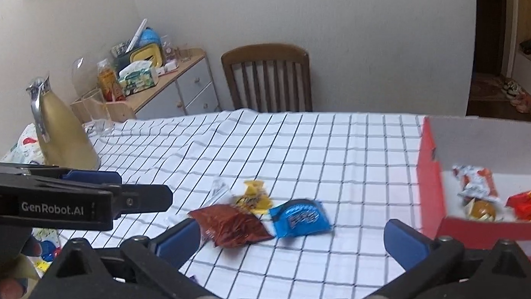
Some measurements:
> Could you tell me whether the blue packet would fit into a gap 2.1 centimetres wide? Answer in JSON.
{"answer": false}
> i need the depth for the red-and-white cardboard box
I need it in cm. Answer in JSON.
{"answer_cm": 37.2}
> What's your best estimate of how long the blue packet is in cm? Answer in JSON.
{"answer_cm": 7.3}
